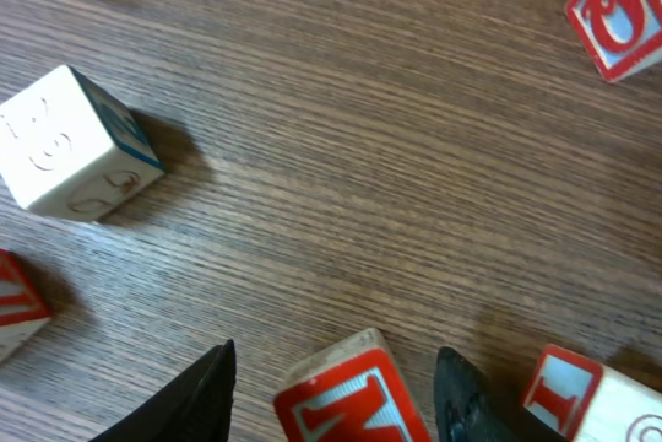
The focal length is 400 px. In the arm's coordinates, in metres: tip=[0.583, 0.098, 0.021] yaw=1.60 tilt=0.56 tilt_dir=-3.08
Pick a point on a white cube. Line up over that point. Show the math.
White cube: pixel (70, 141)
Going straight down, the gripper lands at: (333, 365)
Offset right in the image ≈ -0.069 m
Offset up in the image ≈ 0.056 m
Image right, in the arm's axes = (cos(yaw), sin(yaw)) = (cos(1.60), sin(1.60)) = (-0.029, 1.000)
Image up, in the arm's axes = (-sin(yaw), cos(yaw)) = (-1.000, -0.029)
Move = offset right · image right + offset up · image up = -0.069 · (-0.029, 1.000) + 0.056 · (-1.000, -0.029) = (-0.054, -0.071) m
Target = tip + move = (0.583, 0.098) + (-0.054, -0.071) = (0.529, 0.027) m
Distance to move = √((-0.054)² + (-0.071)²) = 0.089 m
Already lined up (within 0.02 m)? 0.089 ≥ 0.02, so no
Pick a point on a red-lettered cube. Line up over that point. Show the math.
Red-lettered cube: pixel (584, 393)
Going straight down, the gripper lands at: (333, 365)
Offset right in the image ≈ 0.059 m
Offset up in the image ≈ -0.006 m
Image right, in the arm's axes = (cos(yaw), sin(yaw)) = (cos(1.60), sin(1.60)) = (-0.029, 1.000)
Image up, in the arm's axes = (-sin(yaw), cos(yaw)) = (-1.000, -0.029)
Move = offset right · image right + offset up · image up = 0.059 · (-0.029, 1.000) + (-0.006) · (-1.000, -0.029) = (0.004, 0.059) m
Target = tip + move = (0.583, 0.098) + (0.004, 0.059) = (0.587, 0.157) m
Distance to move = √(0.004² + 0.059²) = 0.059 m
Already lined up (within 0.02 m)? 0.059 ≥ 0.02, so no
